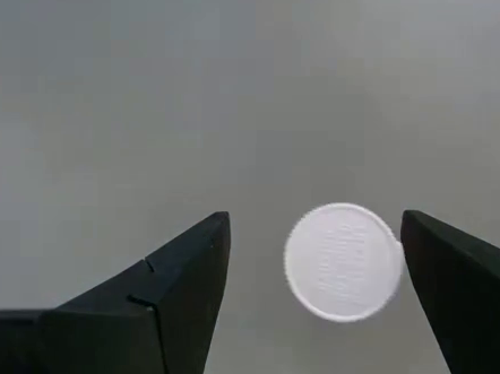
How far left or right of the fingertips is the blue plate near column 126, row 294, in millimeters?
I don't see the blue plate anywhere in the frame.
